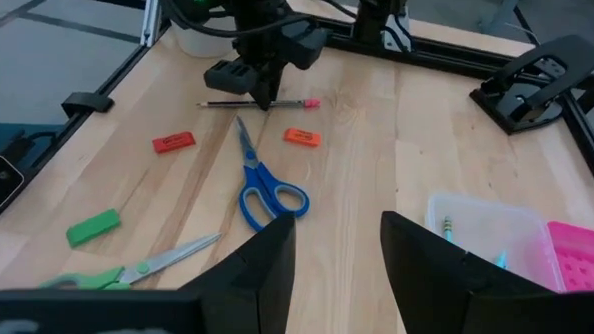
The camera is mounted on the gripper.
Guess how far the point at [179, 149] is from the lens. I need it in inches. 16.5 in
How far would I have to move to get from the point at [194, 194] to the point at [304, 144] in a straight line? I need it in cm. 15.7 cm
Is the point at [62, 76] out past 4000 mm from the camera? No
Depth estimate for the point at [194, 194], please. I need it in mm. 378 mm
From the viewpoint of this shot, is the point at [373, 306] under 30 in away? Yes
